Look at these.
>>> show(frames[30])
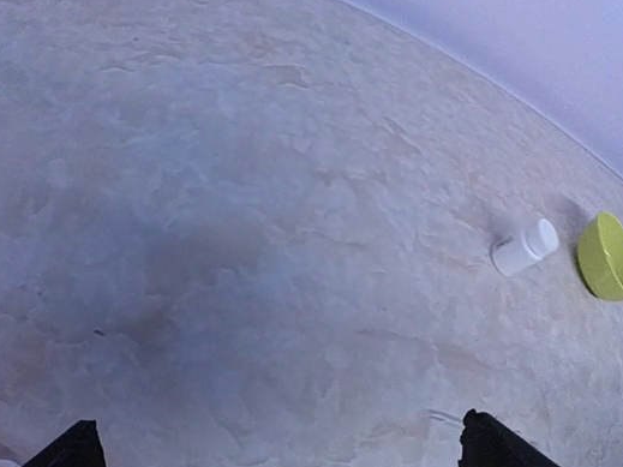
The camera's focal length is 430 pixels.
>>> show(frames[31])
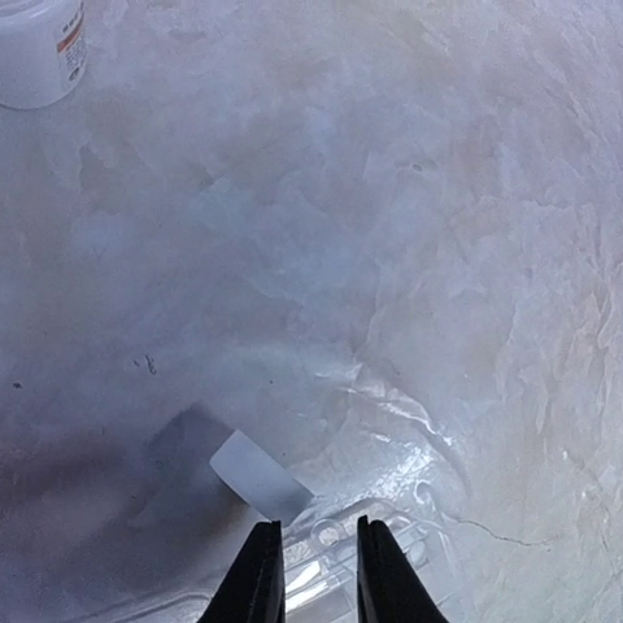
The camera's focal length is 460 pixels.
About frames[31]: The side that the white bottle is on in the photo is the left.
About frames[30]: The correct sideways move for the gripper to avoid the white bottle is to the left.
